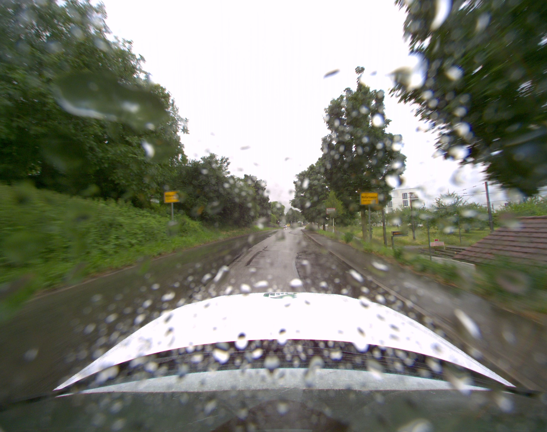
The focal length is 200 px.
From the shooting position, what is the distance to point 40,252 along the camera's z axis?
4.92 metres

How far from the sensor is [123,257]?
265 inches

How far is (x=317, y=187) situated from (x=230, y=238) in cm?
1608

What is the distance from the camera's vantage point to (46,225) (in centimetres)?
537

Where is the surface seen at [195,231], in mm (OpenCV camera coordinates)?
(-5638, 1165, 14099)

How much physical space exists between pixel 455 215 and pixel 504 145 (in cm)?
4093

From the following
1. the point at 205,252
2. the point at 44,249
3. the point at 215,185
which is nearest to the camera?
the point at 44,249

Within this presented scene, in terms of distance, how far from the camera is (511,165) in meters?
3.69

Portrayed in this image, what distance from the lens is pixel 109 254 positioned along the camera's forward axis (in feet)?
21.6

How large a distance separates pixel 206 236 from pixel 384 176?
11915mm

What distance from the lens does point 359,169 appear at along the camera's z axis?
12.9m

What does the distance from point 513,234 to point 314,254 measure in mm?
8560

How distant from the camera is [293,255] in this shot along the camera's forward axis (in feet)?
26.4

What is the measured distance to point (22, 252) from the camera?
4527 mm

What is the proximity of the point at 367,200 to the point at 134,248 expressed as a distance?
419 inches

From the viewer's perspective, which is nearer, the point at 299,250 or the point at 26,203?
the point at 26,203

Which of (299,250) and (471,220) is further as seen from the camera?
(471,220)

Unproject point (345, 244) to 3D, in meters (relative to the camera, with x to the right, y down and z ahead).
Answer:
(3.54, 1.54, 10.64)

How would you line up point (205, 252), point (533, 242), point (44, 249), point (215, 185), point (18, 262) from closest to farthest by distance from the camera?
point (18, 262), point (44, 249), point (533, 242), point (205, 252), point (215, 185)

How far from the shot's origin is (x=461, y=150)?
14.0ft

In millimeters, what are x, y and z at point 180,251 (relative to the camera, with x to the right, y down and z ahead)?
(-4524, 1701, 9603)

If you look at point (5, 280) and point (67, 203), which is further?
point (67, 203)

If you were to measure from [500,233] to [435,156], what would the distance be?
26.4ft
